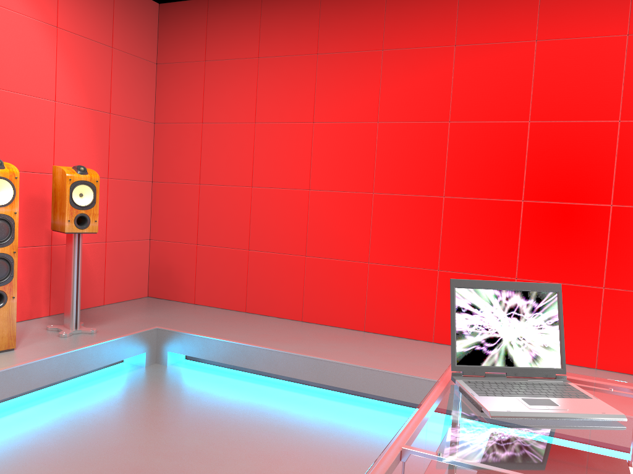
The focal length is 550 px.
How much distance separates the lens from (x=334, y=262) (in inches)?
159

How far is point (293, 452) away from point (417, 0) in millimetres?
2959

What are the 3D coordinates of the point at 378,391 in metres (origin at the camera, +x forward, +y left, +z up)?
(3.09, -0.35, -0.87)

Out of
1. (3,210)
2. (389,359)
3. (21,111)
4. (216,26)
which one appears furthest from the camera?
(216,26)

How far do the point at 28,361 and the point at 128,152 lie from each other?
2.07 m

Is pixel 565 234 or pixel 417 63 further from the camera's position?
pixel 417 63

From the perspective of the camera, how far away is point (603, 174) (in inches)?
129

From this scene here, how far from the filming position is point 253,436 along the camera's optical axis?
270 centimetres

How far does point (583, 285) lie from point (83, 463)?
2.89 m

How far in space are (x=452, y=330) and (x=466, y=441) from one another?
0.44 m

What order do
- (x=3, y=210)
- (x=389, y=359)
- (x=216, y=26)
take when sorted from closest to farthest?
(x=3, y=210)
(x=389, y=359)
(x=216, y=26)

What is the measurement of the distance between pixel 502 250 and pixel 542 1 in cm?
157

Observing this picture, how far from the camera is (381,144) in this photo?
3852mm

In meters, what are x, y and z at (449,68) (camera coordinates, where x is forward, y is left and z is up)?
(3.64, -0.88, 1.12)

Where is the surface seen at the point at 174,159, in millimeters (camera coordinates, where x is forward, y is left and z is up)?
(4605, 1192, 652)

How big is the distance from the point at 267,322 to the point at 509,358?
2691mm

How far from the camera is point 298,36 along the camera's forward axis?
4088 millimetres

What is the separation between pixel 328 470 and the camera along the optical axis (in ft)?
7.88

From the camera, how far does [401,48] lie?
12.4ft

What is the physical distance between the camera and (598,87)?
10.8 feet

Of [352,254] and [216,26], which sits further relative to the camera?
[216,26]

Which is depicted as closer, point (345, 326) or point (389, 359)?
point (389, 359)

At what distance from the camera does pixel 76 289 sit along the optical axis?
3462 mm
